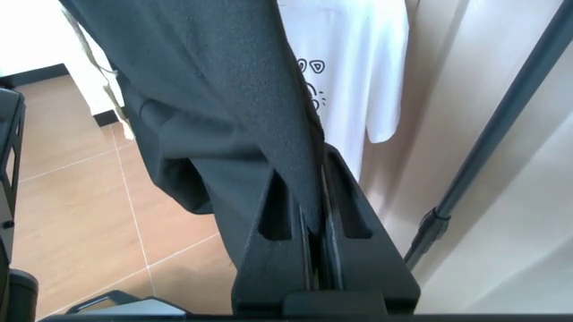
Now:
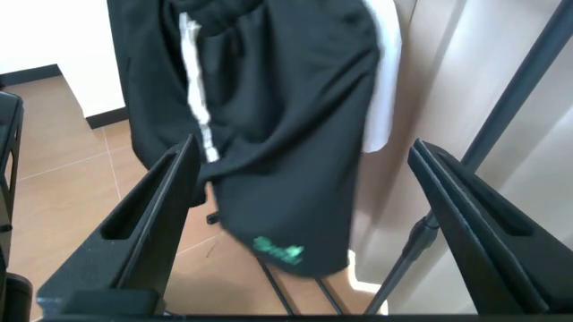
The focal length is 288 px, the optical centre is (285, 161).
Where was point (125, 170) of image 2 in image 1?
[131, 166]
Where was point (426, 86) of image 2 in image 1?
[434, 74]
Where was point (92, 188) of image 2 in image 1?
[100, 185]
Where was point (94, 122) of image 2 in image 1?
[101, 120]
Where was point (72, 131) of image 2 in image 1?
[80, 129]
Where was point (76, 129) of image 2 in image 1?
[83, 126]
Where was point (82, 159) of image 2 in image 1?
[90, 157]
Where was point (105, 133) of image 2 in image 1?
[112, 130]
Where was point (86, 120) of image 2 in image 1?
[93, 117]
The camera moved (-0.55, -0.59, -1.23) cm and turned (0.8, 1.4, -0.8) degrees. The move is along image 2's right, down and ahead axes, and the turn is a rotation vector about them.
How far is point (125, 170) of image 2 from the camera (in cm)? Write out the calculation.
In image 1: (131, 166)
Lens distortion: small
Without the rotation = (131, 166) rotated by (-0.8, -1.4, 0.8) degrees = (122, 168)
Shift in x = 122 - 125 = -3 px, too small to triangulate
Depth by eye ~ 151.7 cm
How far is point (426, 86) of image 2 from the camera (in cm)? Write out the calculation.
In image 1: (434, 74)
Lens distortion: small
Without the rotation = (434, 74) rotated by (-0.8, -1.4, 0.8) degrees = (426, 81)
Shift in y = 81 - 86 = -5 px, too small to triangulate
Depth by eye ~ 61.5 cm
